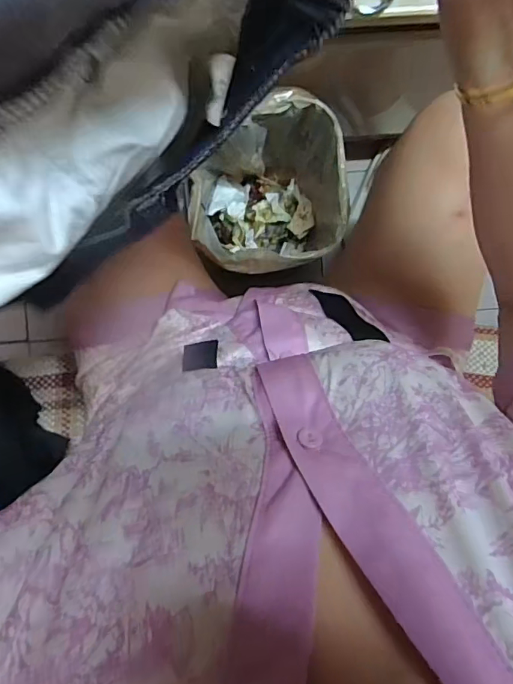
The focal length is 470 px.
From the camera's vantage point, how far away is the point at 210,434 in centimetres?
30.1

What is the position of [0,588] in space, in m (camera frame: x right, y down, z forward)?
(-0.129, 0.124, 0.239)

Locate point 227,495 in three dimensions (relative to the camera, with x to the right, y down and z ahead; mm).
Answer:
(-16, 86, 267)

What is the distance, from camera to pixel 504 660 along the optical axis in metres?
0.192

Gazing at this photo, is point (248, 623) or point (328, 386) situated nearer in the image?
point (248, 623)

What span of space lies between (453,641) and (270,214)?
30.89 inches

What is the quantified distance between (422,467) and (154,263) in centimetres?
39.2

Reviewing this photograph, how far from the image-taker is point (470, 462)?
0.259m

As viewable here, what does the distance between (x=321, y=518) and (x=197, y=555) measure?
6.7cm

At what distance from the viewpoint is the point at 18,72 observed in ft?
0.493

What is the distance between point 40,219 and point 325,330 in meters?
0.285

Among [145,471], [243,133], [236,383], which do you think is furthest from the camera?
[243,133]

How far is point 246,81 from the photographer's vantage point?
21.4 cm

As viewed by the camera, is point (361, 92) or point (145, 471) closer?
point (145, 471)

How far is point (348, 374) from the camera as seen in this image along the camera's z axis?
0.315 m

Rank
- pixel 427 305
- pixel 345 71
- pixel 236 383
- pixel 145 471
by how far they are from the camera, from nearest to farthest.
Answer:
pixel 145 471 < pixel 236 383 < pixel 427 305 < pixel 345 71

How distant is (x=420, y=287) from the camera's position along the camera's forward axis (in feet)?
1.639

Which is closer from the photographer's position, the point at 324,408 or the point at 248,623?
the point at 248,623

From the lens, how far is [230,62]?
0.208 metres

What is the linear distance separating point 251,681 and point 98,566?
0.093 meters

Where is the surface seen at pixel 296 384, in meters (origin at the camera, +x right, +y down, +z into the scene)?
(0.026, 0.028, 0.313)

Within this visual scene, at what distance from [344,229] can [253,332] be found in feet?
1.074

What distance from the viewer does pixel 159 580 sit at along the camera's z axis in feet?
0.765
